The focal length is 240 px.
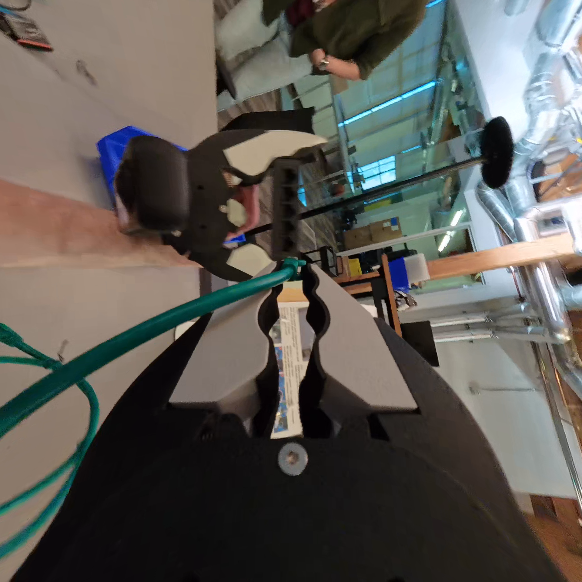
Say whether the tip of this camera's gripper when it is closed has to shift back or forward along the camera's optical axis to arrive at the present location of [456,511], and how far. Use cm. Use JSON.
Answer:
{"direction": "back", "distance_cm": 10.9}

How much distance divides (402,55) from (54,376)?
687.1cm

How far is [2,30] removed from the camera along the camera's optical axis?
0.41 m

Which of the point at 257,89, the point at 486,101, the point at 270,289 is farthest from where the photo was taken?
the point at 486,101

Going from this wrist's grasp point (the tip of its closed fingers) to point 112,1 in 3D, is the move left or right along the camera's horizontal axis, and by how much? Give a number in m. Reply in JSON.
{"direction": "left", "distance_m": 0.455}

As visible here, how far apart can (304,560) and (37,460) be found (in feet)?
1.56

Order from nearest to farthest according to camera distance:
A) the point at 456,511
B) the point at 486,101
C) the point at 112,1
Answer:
the point at 456,511 → the point at 112,1 → the point at 486,101

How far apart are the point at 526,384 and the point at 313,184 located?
4.75 m

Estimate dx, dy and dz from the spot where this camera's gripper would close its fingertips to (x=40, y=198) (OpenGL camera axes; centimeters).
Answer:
(-22.3, 6.8, -6.4)

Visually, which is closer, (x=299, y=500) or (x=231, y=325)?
(x=299, y=500)

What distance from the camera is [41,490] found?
1.041ft

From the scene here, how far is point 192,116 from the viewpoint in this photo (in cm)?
83.8

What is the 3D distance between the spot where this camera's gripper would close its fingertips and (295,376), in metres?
0.43

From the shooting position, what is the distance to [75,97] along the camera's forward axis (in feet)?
1.46

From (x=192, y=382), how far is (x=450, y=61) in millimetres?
6158

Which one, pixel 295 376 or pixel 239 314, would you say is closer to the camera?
pixel 239 314

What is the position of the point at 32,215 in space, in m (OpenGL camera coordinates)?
(-0.222, 0.065, -0.209)

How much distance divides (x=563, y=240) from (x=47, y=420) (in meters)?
3.31

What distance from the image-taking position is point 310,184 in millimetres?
4640

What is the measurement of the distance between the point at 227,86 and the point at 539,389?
509.2cm

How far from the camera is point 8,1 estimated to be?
1.387 feet

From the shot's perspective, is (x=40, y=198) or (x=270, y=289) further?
(x=40, y=198)

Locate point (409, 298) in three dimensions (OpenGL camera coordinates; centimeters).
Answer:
(81.6, -5.3, -167.9)

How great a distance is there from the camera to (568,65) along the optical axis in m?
2.03

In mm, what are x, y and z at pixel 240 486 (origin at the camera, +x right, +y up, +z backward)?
(-9, -37, -46)

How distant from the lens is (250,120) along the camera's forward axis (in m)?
1.28

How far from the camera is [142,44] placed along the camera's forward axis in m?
0.69
